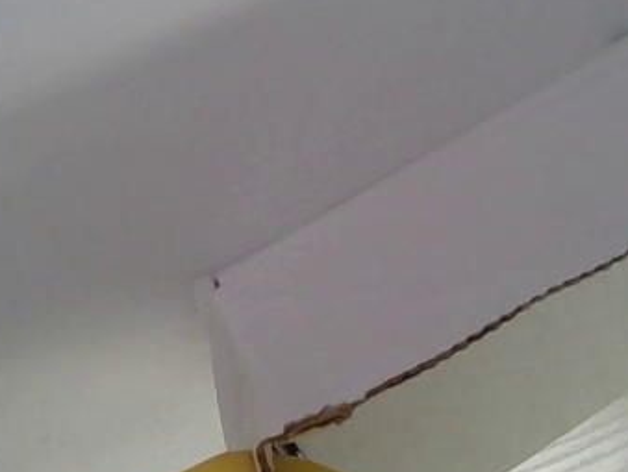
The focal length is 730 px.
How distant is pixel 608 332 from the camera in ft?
0.723

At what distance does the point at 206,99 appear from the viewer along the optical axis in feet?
0.682

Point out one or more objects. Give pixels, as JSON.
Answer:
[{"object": "box", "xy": [473, 263]}]

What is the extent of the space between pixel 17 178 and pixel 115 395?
0.067m

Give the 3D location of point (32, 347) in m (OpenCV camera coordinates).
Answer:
(-0.078, 0.031, 0.197)

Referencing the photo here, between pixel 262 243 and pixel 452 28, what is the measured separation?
86 millimetres

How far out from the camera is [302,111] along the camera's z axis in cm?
21.2

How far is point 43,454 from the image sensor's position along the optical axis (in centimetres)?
19.6

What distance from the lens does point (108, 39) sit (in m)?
0.204

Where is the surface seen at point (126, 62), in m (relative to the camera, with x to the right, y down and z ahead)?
(-0.054, -0.050, 0.205)

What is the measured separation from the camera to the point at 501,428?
213 mm

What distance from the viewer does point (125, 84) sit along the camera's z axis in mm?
205

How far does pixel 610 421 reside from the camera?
0.216 m

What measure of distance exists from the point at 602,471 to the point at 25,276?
0.569 ft

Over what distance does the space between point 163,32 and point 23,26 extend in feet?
0.132
